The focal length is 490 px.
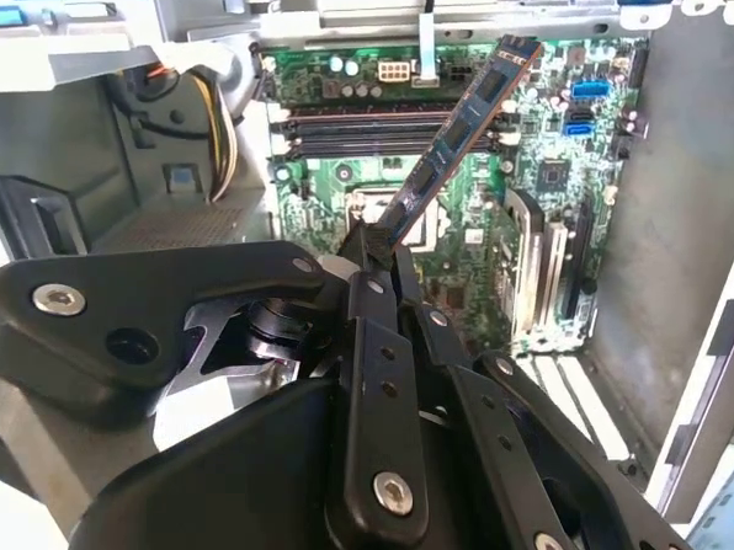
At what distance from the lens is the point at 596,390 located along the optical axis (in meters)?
0.38

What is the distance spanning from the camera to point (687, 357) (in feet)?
0.93

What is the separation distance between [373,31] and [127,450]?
30.7 cm

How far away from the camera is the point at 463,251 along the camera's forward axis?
0.38 m

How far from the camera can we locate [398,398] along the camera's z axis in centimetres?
8.1

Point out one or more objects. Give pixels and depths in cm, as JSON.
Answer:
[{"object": "ram", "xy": [468, 118], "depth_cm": 14.3}]

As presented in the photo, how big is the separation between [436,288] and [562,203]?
113 millimetres

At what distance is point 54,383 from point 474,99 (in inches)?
5.01

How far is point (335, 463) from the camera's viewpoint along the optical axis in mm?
67

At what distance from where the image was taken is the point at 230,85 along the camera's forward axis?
328 mm

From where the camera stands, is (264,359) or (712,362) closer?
(264,359)

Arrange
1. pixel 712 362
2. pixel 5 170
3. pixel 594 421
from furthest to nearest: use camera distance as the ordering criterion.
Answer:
pixel 594 421
pixel 712 362
pixel 5 170

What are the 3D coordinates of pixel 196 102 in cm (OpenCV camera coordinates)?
(-11.7, -11.8, 33.2)

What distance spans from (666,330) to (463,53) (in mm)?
215

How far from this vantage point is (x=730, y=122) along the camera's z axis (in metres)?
0.24

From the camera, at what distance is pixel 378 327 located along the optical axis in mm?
100

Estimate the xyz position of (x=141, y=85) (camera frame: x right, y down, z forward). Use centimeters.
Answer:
(-12.3, -10.4, 26.3)

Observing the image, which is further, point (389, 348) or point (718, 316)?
point (718, 316)
